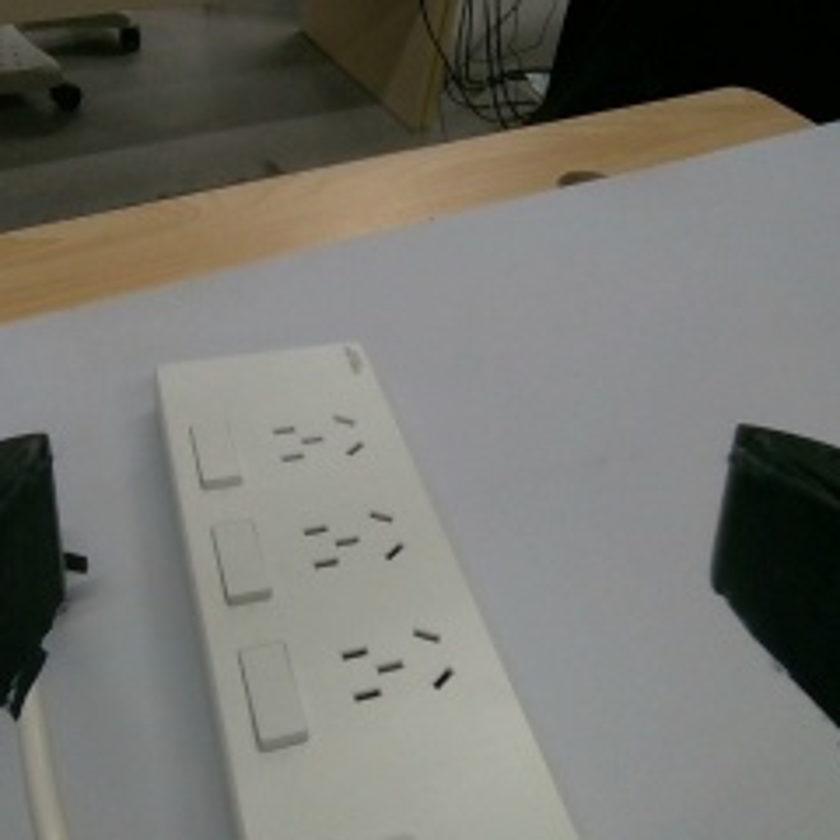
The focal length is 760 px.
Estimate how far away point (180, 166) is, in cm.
155.3
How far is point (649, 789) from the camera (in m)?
0.230
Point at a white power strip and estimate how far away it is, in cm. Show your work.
Pixel: (337, 593)
Opposite edges: (205, 634), (462, 584)
Span in the image = √((462 − 205)² + (634 − 584)²) = 262 px
True span ≈ 8.3 cm
Distance = focal length × true span ÷ span in the image = 760 × 8.3 ÷ 262 = 24.1 cm
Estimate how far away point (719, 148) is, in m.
0.544
